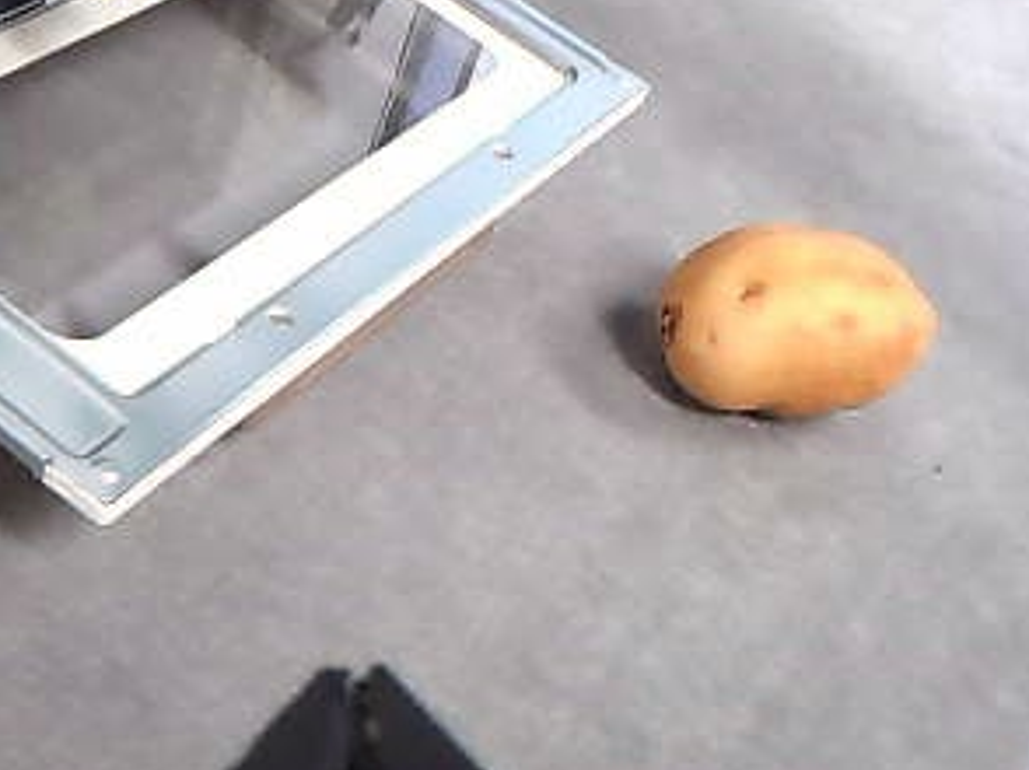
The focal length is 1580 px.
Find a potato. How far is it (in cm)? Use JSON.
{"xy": [789, 320], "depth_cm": 49.9}
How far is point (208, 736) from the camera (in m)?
0.389
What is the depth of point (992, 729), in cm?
47.9
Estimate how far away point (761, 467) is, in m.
0.521
